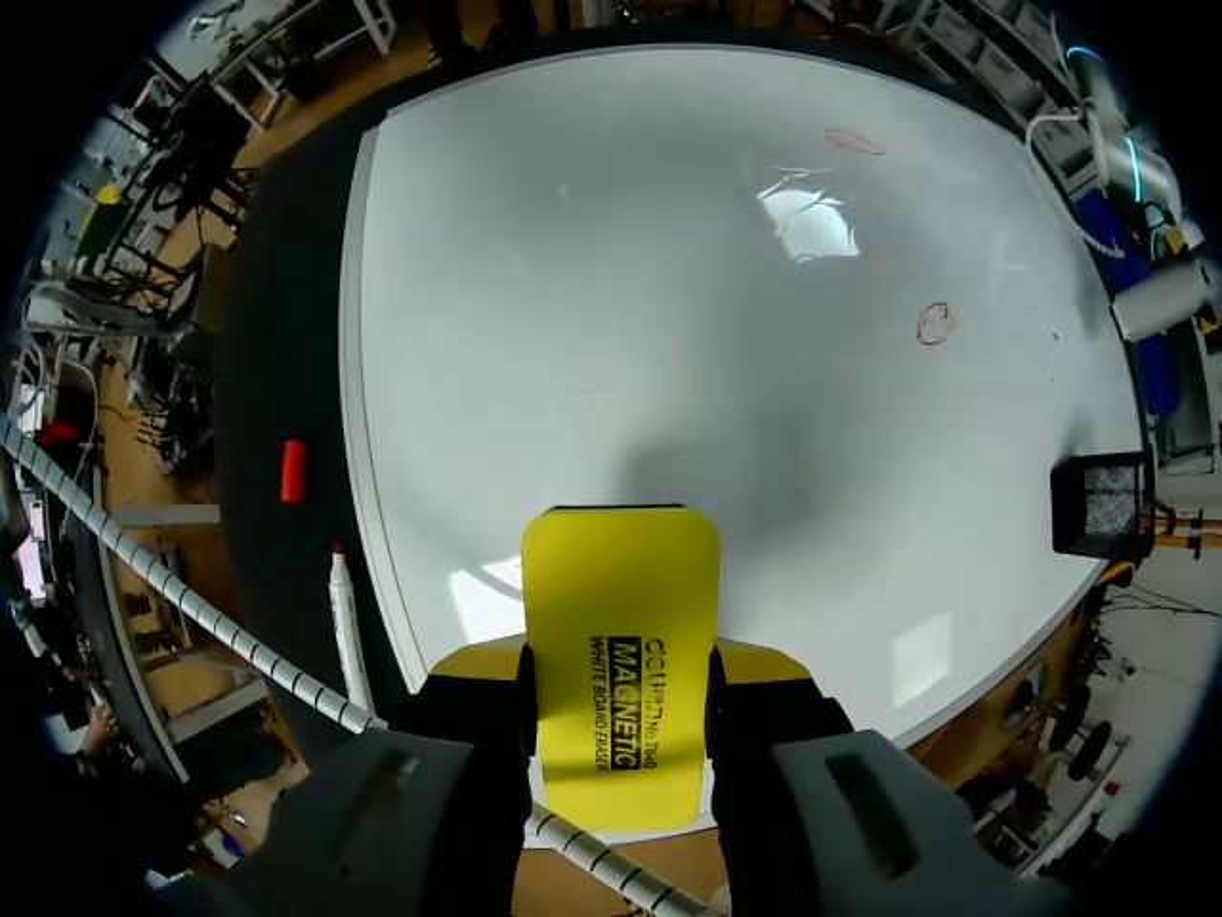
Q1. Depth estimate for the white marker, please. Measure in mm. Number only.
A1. 182

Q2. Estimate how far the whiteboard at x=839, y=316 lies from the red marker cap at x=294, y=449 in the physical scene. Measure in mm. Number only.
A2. 328

